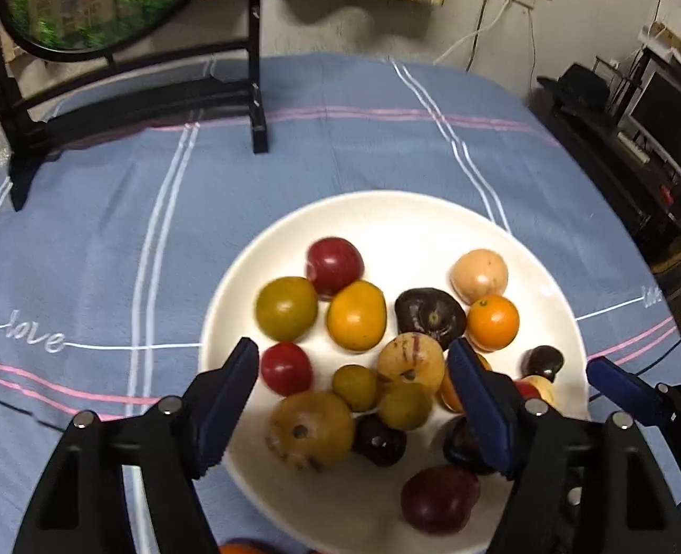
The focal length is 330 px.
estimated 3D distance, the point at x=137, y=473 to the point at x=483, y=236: 0.30 m.
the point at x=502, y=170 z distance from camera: 0.32 m.
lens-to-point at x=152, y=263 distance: 0.23 m.
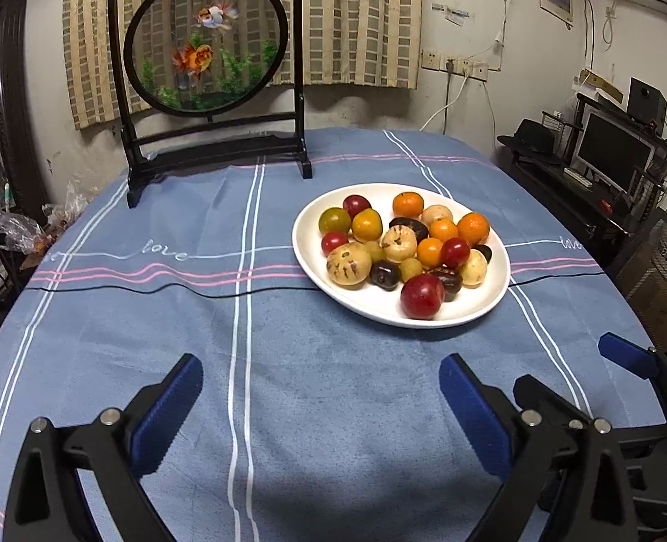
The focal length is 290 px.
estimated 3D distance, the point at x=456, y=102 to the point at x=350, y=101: 0.49 m.
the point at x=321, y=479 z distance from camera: 0.17 m.
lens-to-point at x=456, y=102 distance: 1.07 m.
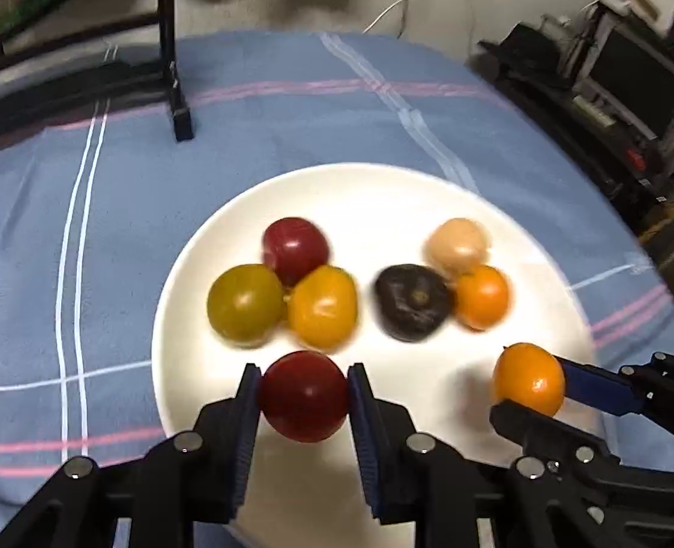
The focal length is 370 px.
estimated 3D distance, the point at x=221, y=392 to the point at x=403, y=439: 0.11 m.
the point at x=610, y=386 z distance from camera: 0.13 m.
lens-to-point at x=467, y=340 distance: 0.22 m.
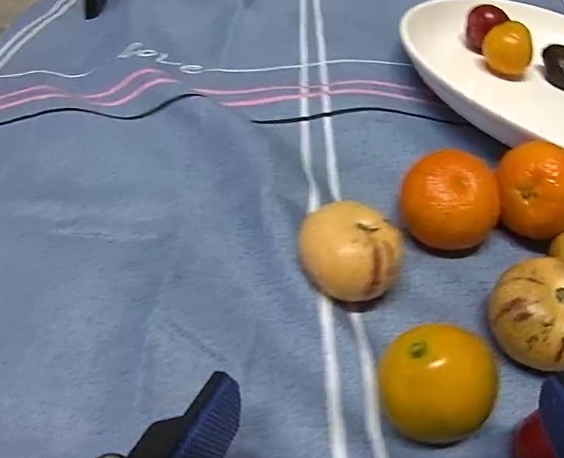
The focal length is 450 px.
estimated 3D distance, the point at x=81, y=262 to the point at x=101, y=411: 0.07 m.
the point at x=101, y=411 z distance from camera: 0.14 m.
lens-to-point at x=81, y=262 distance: 0.19 m.
